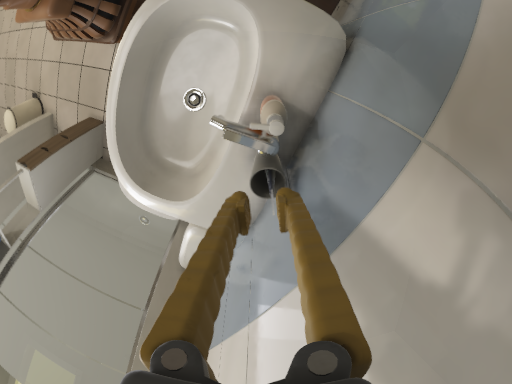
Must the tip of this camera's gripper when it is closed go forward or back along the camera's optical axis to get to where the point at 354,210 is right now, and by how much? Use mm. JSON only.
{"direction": "back", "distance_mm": 32}

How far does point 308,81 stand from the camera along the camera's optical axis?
0.36m

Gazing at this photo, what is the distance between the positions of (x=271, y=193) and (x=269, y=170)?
0.08 m

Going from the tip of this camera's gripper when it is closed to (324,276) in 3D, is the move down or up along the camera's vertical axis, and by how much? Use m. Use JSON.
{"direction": "down", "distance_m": 0.022}

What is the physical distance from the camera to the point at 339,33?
294 mm

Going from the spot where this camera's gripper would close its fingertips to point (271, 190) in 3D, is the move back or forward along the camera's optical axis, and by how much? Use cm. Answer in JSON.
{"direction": "forward", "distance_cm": 7.4}

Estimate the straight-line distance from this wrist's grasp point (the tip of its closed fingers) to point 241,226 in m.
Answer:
0.04

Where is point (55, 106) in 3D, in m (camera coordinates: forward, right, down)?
(1.038, -1.714, -0.731)

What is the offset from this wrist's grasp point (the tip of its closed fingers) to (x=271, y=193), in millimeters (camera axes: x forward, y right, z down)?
(68, 14, -16)

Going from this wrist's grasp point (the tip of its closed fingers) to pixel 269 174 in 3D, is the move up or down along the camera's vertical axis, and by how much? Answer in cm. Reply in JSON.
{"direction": "up", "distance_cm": 4.9}

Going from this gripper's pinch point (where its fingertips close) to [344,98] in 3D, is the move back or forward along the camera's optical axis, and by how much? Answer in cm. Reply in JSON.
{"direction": "forward", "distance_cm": 6.1}

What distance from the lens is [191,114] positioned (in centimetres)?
52.4

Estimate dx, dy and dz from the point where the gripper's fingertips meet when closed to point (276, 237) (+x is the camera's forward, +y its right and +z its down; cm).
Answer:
(15.1, 3.1, 6.9)

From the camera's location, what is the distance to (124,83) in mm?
368

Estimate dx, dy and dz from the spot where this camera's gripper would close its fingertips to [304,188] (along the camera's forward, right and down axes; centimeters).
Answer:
(10.8, 7.4, -2.4)

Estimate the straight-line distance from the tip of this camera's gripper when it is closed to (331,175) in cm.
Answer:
11.1

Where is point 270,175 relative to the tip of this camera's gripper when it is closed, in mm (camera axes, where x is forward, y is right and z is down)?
(117, 16, -46)

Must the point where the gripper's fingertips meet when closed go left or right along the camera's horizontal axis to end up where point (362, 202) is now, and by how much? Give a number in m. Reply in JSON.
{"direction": "right", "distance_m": 0.101}
